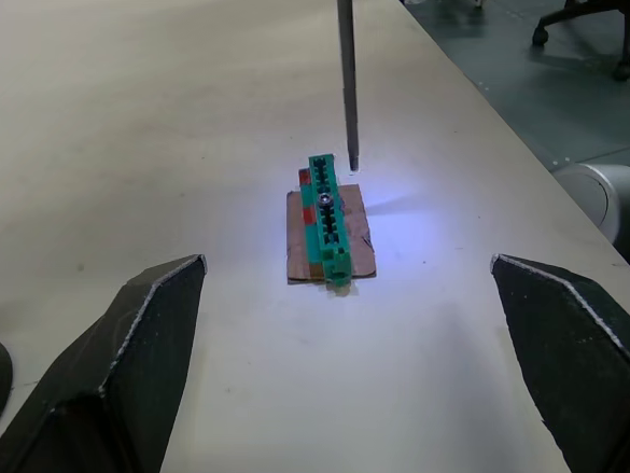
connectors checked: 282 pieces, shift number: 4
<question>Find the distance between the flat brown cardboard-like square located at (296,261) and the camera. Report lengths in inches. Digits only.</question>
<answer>5.5</answer>
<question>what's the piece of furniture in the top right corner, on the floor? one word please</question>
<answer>chair</answer>
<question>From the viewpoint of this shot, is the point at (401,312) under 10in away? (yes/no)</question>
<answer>yes</answer>
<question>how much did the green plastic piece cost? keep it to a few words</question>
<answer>can't tell from the photo</answer>
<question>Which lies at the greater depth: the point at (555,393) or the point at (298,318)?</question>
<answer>point at (298,318)</answer>
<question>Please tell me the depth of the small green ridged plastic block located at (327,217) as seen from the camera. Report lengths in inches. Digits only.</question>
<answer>5.4</answer>
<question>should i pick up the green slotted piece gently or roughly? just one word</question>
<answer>gently</answer>
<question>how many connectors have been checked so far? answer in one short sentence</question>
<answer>282 pieces have been checked so far.</answer>
